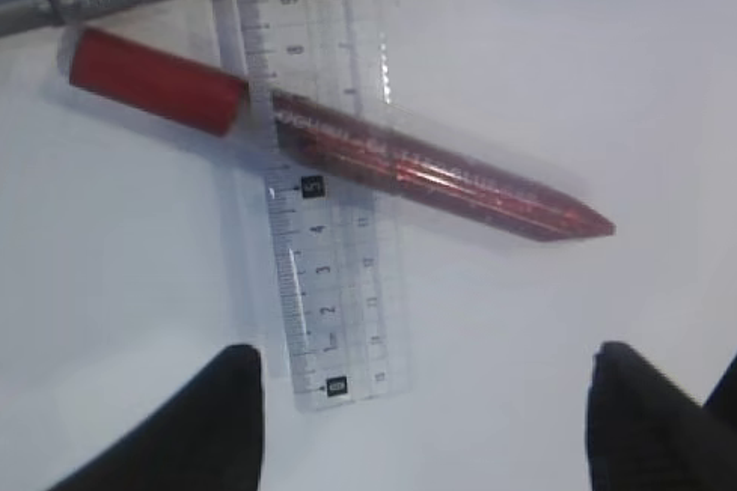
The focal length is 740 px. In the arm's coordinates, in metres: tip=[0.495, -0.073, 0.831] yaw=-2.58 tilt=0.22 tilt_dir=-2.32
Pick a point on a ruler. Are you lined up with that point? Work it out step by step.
Ruler: at (315, 241)
Where the gripper would land: (366, 247)
Error right in the image ≈ -0.012 m
Error up in the image ≈ 0.003 m
Image right, in the arm's axes = (cos(yaw), sin(yaw)) = (cos(-2.58), sin(-2.58)) = (-0.846, -0.533)
Image up, in the arm's axes = (-sin(yaw), cos(yaw)) = (0.533, -0.846)
Move = error right × image right + error up × image up = -0.012 × (-0.846, -0.533) + 0.003 × (0.533, -0.846) = (0.012, 0.004) m
Target = tip + move = (0.495, -0.073) + (0.012, 0.004) = (0.507, -0.069) m
Distance to move = √(0.012² + 0.004²) = 0.013 m
Lined up (within 0.02 m)? 0.013 < 0.02, so yes
